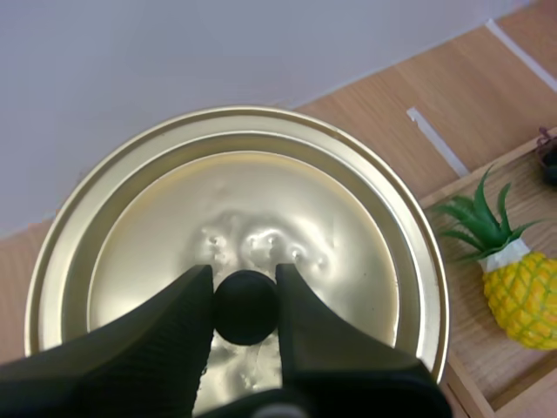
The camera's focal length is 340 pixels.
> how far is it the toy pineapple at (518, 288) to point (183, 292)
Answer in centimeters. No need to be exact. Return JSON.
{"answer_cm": 23}
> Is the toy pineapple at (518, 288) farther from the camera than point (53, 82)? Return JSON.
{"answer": true}
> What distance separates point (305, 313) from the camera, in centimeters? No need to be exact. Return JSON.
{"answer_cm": 8}
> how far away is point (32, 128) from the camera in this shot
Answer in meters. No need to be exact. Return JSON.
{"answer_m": 0.21}
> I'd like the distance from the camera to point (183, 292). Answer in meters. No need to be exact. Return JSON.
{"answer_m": 0.09}
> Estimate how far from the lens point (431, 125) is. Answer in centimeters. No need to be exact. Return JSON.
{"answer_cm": 35}
